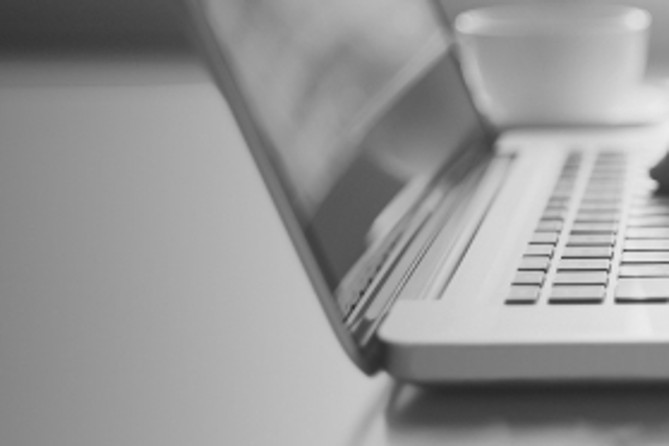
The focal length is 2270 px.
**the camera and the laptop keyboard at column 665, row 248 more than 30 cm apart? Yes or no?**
yes

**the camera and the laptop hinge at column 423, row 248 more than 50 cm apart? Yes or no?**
yes

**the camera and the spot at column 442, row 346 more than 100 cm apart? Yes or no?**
no

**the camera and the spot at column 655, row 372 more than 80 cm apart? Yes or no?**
no

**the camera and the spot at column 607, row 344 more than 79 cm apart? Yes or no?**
no

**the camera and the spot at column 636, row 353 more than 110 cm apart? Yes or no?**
no

